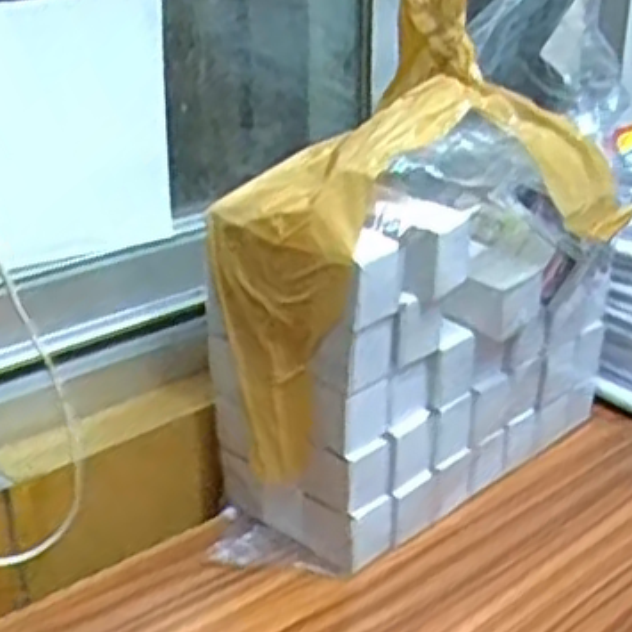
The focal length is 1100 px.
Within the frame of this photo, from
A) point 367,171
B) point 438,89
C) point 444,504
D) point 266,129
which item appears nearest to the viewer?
point 367,171

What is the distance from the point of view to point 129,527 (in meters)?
0.733

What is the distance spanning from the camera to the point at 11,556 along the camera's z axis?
0.675 meters

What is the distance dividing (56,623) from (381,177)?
1.078 feet

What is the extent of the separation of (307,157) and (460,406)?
0.639ft

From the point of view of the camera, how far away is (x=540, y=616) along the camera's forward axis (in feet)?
2.191

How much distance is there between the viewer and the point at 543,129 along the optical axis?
67.2 cm

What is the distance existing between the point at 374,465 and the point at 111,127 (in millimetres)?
288

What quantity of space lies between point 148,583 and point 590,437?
0.356 meters

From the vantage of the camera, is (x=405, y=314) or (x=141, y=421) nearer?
(x=405, y=314)

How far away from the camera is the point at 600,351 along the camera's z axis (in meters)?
0.846

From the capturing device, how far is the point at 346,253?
604 millimetres

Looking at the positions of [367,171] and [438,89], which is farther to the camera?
[438,89]

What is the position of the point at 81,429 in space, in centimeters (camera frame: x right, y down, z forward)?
(-15.7, 7.7, 74.4)

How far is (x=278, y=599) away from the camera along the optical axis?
674 mm

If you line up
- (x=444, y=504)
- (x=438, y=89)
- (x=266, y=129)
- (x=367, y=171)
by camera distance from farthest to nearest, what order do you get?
(x=266, y=129)
(x=444, y=504)
(x=438, y=89)
(x=367, y=171)

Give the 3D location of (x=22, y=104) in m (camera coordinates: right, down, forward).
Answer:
(-0.193, -0.140, 0.743)

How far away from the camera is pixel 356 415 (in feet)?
2.144

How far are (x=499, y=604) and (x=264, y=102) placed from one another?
0.478 meters

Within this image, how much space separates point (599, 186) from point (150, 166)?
301 mm

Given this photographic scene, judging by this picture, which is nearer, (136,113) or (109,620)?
(109,620)

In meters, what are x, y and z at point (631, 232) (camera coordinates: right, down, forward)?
(0.237, -0.063, 0.817)

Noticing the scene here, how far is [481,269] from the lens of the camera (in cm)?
68.3
